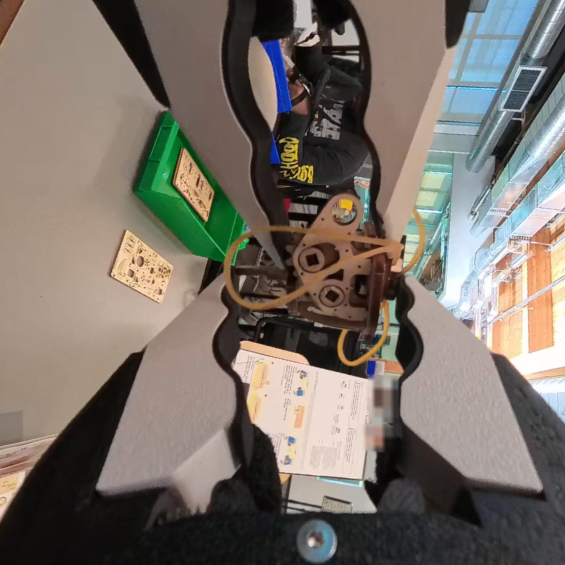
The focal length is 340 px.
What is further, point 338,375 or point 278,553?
point 338,375

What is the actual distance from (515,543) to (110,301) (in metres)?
0.676

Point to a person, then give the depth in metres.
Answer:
[320,150], 1.161 metres

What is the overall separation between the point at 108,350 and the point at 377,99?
26.21 inches

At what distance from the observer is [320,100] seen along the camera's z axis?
1209 mm

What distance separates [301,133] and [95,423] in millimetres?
1242

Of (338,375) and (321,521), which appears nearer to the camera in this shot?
(321,521)

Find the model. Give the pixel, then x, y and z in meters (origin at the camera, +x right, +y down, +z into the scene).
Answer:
(333, 276), at (0.019, -0.001, 0.118)

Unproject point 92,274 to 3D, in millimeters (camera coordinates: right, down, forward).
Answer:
(-301, -8, 594)

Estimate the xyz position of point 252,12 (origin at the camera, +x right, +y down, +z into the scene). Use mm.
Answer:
(-7, -71, 98)

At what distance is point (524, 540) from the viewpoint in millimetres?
45

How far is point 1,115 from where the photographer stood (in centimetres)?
44.9

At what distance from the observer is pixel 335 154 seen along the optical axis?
47.98 inches

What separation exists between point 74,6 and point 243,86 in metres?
0.590

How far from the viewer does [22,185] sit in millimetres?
477

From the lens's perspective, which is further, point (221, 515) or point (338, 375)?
point (338, 375)

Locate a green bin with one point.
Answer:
(185, 189)

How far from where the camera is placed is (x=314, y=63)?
1.343 m

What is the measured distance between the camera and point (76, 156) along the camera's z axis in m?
0.547

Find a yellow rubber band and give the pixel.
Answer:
[268,229]

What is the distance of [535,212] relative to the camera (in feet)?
11.848
